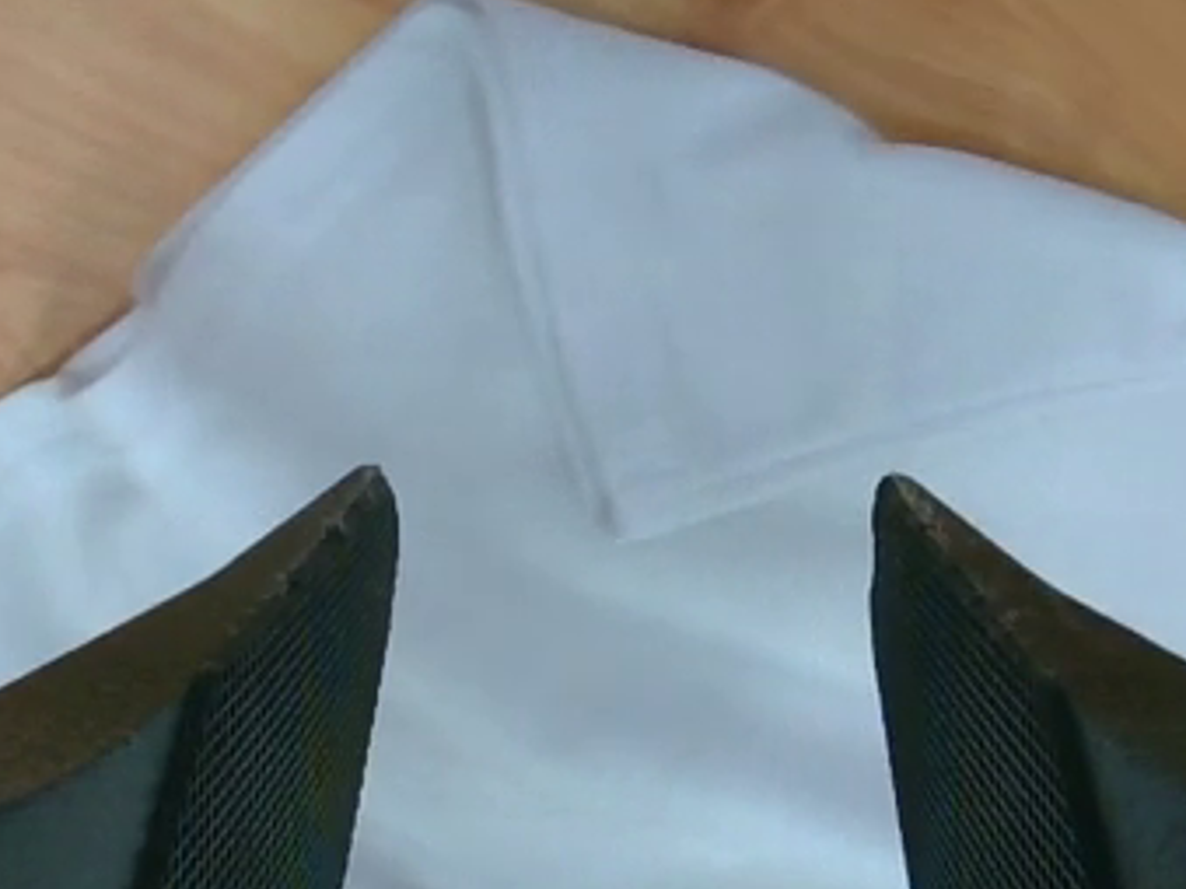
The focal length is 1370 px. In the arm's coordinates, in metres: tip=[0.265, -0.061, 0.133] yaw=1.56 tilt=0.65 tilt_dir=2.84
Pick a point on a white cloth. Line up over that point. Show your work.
White cloth: pixel (634, 313)
Where the gripper would land: (499, 280)
Offset right in the picture ≈ 0.028 m
Offset up in the picture ≈ -0.008 m
Picture right, in the arm's axes = (cos(yaw), sin(yaw)) = (cos(1.56), sin(1.56)) = (0.011, 1.000)
Picture up, in the arm's axes = (-sin(yaw), cos(yaw)) = (-1.000, 0.011)
Move = offset right × picture right + offset up × picture up = 0.028 × (0.011, 1.000) + (-0.008) × (-1.000, 0.011) = (0.008, 0.028) m
Target = tip + move = (0.265, -0.061) + (0.008, 0.028) = (0.273, -0.033) m
Distance to move = √(0.008² + 0.028²) = 0.029 m
Lined up before the move (within 0.02 m)? 0.029 ≥ 0.02, so no
